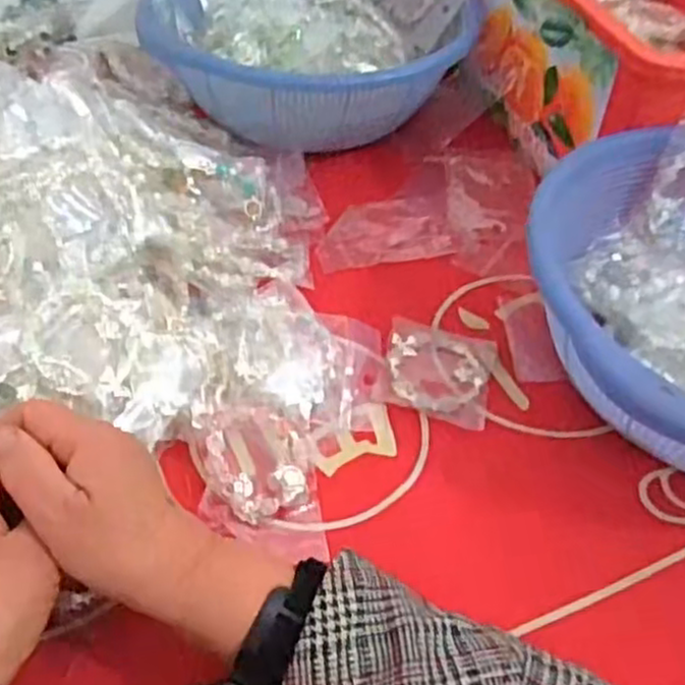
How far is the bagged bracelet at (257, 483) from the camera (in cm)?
41.8
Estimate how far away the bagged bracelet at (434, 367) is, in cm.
47.7
